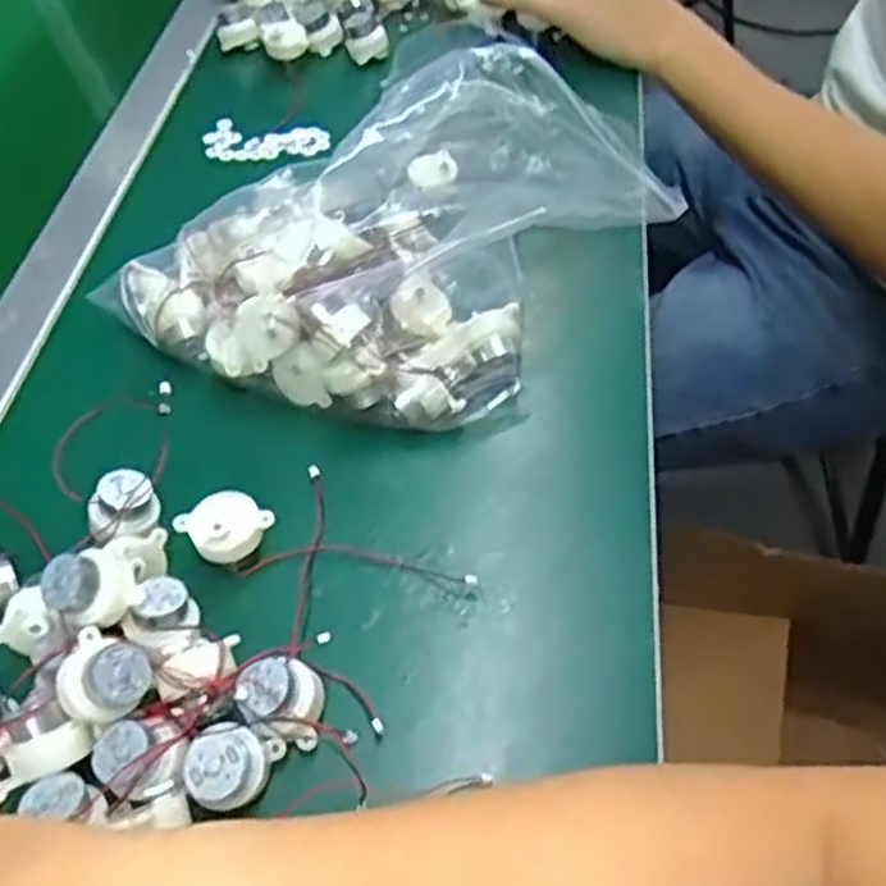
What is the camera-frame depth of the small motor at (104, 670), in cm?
35.8
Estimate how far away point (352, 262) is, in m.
0.50
